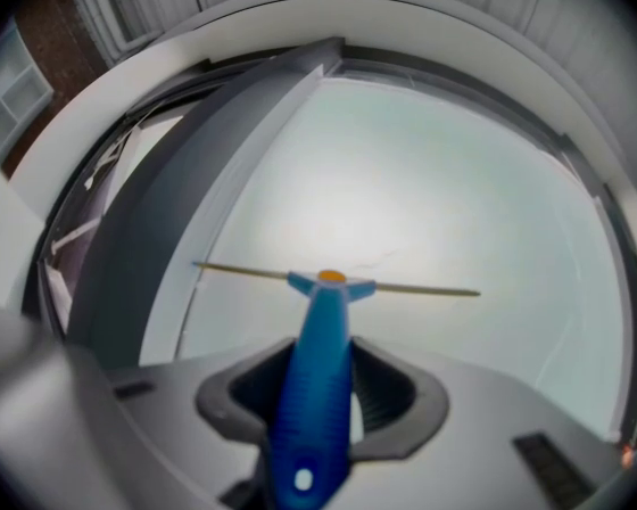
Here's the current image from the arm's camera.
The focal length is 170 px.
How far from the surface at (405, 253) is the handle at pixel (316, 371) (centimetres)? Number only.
17.6
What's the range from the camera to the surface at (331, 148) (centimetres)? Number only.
28.2
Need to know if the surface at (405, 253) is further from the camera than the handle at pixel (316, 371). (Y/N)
Y
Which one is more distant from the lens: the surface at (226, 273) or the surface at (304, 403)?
surface at (226, 273)
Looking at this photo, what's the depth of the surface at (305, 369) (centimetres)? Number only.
8.0
